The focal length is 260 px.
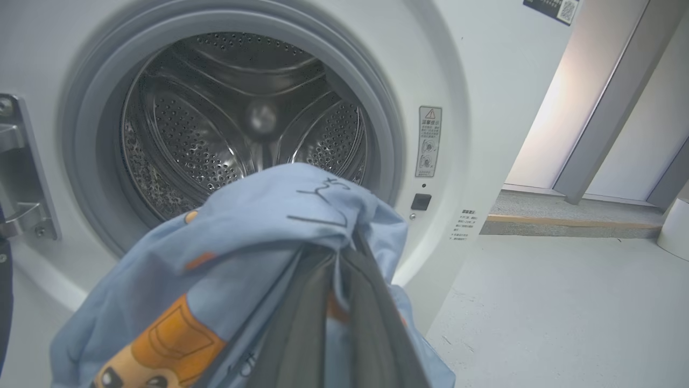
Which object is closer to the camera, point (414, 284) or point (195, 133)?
point (414, 284)

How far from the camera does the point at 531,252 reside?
1078 millimetres

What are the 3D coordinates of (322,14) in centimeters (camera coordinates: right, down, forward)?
(-1.5, -13.2, 19.8)

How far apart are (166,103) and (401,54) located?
434 millimetres

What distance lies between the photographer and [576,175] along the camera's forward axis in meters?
1.410

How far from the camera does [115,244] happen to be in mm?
245

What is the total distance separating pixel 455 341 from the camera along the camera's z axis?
0.661 m

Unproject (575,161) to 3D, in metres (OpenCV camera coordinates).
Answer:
(1.302, -0.142, 1.415)

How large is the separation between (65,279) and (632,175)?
87.88 inches

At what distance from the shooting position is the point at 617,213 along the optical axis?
1352 mm

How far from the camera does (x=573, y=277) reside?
96.5cm

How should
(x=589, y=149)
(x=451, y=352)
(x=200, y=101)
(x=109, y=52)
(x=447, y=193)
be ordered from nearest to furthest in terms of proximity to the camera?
(x=109, y=52) < (x=447, y=193) < (x=200, y=101) < (x=451, y=352) < (x=589, y=149)

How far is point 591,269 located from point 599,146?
68.7cm

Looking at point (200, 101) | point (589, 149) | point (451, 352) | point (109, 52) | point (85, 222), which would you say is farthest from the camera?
point (589, 149)

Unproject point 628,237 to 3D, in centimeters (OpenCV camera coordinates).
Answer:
(151.6, 26.6, 130.4)

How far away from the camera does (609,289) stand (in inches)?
36.90

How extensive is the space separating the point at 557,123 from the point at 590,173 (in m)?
0.326

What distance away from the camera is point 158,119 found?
471mm

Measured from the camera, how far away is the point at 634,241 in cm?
132.8

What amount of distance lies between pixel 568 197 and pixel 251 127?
1739mm

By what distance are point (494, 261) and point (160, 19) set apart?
3.757 feet

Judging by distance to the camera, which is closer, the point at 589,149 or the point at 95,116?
the point at 95,116

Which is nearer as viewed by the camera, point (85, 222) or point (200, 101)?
point (85, 222)
